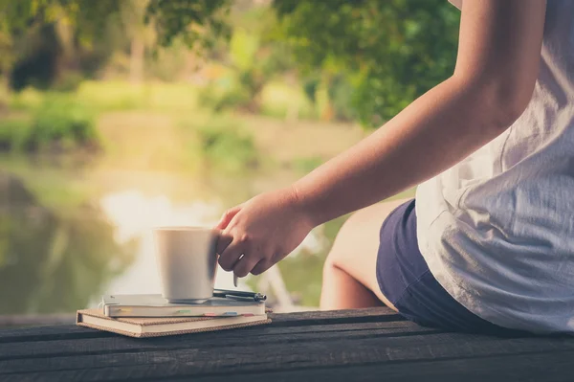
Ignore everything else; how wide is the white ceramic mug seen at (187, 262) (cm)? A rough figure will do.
9 cm.
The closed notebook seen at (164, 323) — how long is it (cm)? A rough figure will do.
21 cm.
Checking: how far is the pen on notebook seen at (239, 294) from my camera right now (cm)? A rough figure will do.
151 cm.
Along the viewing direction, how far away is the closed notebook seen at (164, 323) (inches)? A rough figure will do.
55 in.
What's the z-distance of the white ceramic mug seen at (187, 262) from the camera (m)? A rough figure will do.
1.42 m.
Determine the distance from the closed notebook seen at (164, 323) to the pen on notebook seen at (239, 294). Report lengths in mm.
148 mm.
